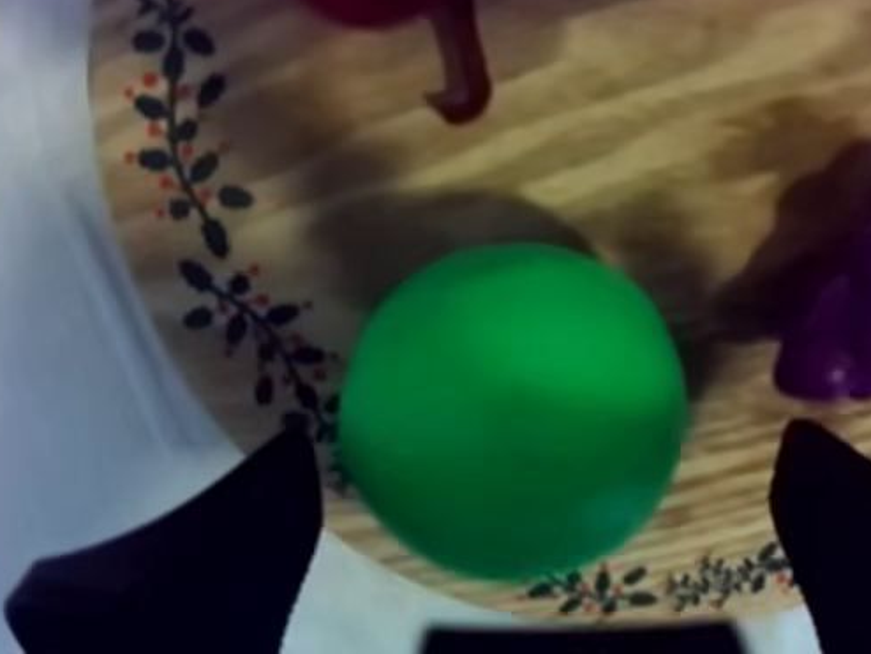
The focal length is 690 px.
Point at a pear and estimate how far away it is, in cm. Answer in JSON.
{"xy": [508, 388], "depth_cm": 13.0}
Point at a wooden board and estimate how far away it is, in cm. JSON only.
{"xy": [547, 140], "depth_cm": 15.5}
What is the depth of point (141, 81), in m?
0.133
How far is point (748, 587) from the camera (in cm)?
21.1
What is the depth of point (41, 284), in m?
0.155
